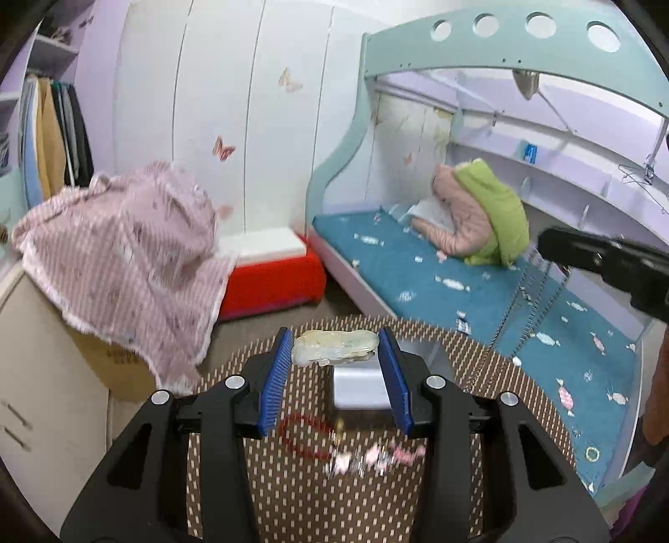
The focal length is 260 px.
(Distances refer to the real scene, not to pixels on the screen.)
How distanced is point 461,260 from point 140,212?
1.451 m

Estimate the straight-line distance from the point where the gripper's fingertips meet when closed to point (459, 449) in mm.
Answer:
90

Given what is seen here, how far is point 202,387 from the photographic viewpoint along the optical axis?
0.275 m

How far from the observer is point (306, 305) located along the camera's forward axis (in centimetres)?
150.6

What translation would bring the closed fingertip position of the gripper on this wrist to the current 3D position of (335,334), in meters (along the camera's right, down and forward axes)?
(0.000, -0.002, -0.004)

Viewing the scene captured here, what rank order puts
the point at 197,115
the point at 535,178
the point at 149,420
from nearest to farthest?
the point at 149,420
the point at 197,115
the point at 535,178

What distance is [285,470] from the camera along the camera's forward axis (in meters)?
0.207

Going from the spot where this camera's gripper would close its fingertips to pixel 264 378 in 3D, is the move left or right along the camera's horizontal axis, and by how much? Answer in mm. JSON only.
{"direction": "left", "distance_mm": 24}

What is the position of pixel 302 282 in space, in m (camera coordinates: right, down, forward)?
(-0.172, 0.074, 1.361)

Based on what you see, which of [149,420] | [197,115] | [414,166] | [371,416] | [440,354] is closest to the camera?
[149,420]

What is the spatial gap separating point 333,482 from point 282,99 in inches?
58.59

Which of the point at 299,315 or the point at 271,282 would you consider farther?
the point at 299,315

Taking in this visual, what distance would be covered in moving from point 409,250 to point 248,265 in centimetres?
82.7

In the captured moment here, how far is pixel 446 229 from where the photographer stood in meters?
1.329

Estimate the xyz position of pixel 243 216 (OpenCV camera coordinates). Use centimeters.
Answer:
(-52.0, -30.1, 138.7)

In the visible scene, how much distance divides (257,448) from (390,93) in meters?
1.781

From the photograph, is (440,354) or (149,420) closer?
(149,420)

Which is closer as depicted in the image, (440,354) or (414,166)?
(440,354)

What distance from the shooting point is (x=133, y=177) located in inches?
30.14

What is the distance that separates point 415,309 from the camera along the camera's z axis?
0.904m

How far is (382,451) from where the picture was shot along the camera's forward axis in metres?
0.232

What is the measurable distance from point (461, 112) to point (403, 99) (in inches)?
22.95

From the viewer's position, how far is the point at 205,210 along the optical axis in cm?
100.3

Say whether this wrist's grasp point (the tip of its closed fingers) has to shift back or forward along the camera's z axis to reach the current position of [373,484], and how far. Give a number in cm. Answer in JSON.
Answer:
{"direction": "forward", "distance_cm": 6.7}

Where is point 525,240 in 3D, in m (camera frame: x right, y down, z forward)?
(1.079, -0.163, 1.151)

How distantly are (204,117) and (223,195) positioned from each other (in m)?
0.453

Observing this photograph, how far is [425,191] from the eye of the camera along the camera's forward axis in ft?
6.137
